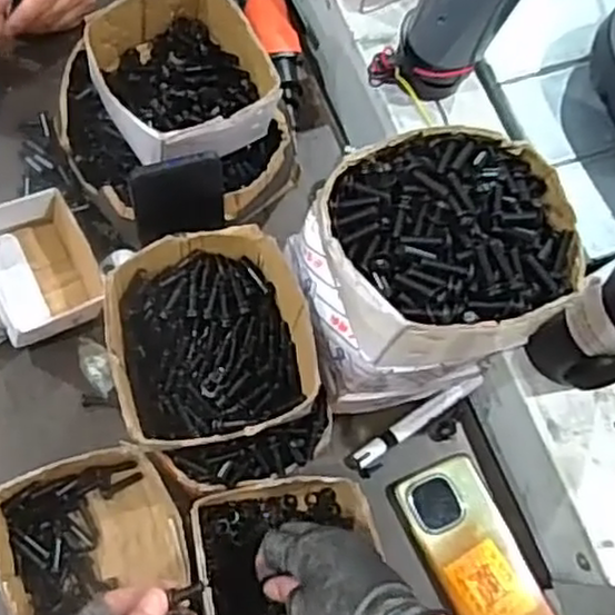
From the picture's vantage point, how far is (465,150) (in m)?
0.529

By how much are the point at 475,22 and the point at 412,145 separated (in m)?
0.203

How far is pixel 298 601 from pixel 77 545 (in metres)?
0.202

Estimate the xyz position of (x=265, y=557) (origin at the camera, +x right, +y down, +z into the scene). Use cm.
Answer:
(-3.7, 19.3, 60.0)

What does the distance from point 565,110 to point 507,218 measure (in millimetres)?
311

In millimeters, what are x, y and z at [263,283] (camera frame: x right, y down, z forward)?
(-39, -20, 623)

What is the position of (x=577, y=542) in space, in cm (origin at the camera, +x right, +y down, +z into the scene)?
(21.4, 19.2, 68.7)

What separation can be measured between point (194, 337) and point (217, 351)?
0.073ft

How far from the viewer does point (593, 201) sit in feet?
2.496

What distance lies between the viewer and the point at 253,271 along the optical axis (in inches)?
24.48

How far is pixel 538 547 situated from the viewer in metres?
0.748

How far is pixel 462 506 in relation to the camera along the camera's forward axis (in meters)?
0.711

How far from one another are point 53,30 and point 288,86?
25.7cm

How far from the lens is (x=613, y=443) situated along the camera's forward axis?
0.697 metres

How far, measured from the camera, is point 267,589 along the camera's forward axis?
0.620m

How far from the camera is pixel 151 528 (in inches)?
26.15

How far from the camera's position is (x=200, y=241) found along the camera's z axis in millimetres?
602
